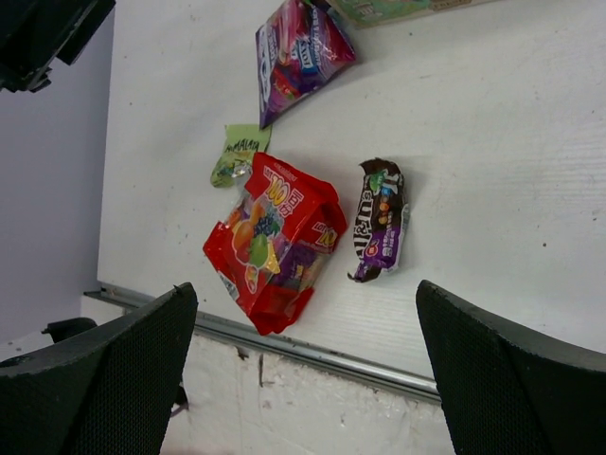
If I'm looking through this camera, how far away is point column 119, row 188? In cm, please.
73.2 cm
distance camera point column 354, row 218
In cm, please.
38.5 cm
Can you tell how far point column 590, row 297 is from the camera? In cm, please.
26.0 cm
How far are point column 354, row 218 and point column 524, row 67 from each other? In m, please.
0.194 m
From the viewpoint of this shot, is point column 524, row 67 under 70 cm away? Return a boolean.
true
